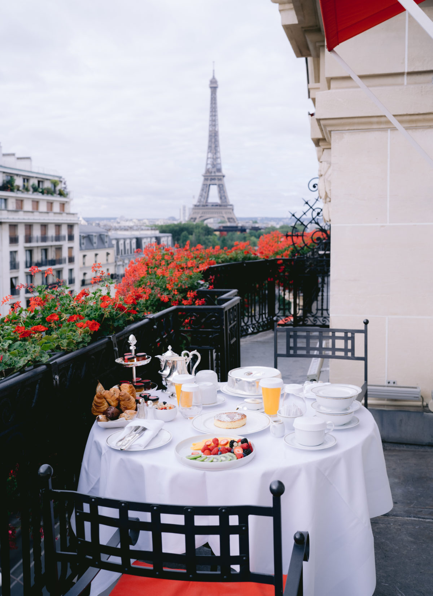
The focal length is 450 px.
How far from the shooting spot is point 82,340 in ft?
7.82

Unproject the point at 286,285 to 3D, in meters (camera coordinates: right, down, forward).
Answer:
(1.26, -0.23, 7.97)

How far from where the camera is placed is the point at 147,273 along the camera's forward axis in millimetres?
5336

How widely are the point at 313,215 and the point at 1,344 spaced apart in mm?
6111

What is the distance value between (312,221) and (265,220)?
3781 centimetres

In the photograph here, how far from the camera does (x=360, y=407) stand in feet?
7.13

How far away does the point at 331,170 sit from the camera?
12.3 ft

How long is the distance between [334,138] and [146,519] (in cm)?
312

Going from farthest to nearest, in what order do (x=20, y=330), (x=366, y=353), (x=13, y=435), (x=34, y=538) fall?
1. (x=366, y=353)
2. (x=20, y=330)
3. (x=13, y=435)
4. (x=34, y=538)

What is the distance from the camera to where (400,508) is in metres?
2.77

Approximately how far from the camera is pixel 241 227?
3144cm

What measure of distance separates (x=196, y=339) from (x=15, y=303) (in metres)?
1.64

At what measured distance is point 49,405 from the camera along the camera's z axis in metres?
2.01

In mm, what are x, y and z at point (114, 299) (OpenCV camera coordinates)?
(-685, 12, 3000)

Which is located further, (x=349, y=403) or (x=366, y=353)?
(x=366, y=353)

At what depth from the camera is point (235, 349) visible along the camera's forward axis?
4184mm

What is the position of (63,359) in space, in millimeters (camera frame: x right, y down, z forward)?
(-720, 289, 2098)

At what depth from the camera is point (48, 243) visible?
5219 centimetres

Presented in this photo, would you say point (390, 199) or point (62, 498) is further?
point (390, 199)

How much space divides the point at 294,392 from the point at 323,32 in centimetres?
347

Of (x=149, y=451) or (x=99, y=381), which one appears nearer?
(x=149, y=451)

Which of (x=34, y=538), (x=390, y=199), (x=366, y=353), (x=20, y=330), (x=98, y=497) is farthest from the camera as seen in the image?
(x=390, y=199)

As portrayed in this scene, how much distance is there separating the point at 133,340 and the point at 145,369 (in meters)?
0.72
